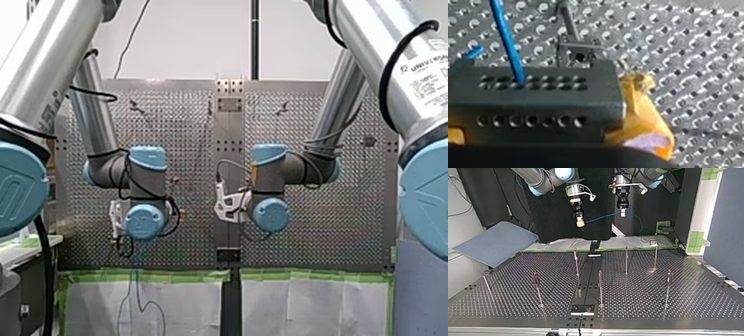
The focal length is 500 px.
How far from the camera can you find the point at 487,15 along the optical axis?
43.3 centimetres

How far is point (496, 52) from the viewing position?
44.6 cm

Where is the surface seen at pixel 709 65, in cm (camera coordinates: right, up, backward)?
(10.5, 1.7, -48.2)

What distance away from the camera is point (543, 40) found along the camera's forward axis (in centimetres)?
44.7

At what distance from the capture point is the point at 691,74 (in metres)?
0.48

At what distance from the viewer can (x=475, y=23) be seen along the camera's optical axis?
1.429ft

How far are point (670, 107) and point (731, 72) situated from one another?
0.07 meters

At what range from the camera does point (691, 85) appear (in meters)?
0.49

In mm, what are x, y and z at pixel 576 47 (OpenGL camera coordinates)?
(-12, 24, -328)

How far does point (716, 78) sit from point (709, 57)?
0.02 m

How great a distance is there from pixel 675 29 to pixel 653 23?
2.1 cm

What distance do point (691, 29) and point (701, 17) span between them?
13 millimetres

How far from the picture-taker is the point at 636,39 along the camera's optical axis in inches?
18.09

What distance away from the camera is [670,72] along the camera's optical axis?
0.48m

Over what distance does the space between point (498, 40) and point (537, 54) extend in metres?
0.04

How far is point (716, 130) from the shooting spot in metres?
0.51

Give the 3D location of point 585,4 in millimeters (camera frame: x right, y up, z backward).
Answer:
(-9, 70, -439)

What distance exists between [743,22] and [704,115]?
0.316 ft
